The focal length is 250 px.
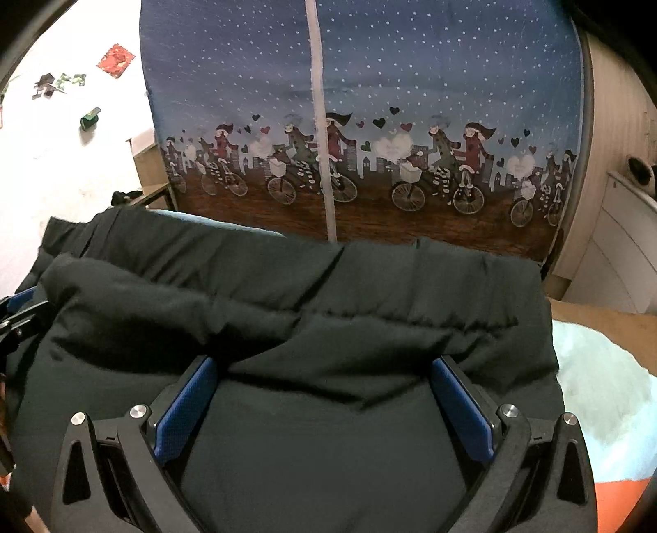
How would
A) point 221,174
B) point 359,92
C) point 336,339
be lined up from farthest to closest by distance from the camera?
point 221,174 > point 359,92 > point 336,339

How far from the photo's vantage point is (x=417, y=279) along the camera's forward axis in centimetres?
12.4

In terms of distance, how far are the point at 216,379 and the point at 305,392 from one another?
0.144ft

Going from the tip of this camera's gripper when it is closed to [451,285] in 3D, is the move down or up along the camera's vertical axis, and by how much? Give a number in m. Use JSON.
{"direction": "up", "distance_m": 0.036}

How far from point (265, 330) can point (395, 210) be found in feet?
2.067

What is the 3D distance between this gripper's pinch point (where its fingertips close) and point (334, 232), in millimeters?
665

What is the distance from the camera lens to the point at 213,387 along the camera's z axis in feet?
0.341

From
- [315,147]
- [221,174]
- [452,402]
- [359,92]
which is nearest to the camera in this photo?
[452,402]

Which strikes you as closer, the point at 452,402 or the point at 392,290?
the point at 452,402

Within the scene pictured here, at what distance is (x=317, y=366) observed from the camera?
0.110m

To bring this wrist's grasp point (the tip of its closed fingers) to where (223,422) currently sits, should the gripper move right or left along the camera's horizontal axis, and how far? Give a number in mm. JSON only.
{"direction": "left", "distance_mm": 45}

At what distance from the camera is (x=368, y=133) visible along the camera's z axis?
540 mm

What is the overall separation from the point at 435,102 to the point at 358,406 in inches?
24.94

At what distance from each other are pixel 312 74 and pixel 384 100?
193 mm

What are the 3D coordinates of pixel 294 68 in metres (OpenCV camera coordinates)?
(-0.078, -0.547, 0.464)

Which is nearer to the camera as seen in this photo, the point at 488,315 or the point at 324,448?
the point at 324,448

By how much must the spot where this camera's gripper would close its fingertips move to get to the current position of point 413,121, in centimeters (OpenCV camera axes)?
(21.1, -42.4, 35.8)

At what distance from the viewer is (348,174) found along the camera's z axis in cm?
63.1

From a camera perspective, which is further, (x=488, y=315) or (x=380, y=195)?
(x=380, y=195)

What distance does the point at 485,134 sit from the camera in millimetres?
441

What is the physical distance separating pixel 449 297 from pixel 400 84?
0.578 m

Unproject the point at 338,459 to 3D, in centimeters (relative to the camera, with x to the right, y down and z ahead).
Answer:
(0.5, 7.0, 8.3)

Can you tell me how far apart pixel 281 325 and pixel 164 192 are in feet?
3.647

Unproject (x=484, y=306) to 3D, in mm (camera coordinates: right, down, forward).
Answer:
(85, 12, 116)

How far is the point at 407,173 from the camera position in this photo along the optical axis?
0.580 meters

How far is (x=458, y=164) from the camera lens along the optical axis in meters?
0.519

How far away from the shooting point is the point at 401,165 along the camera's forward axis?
570 mm
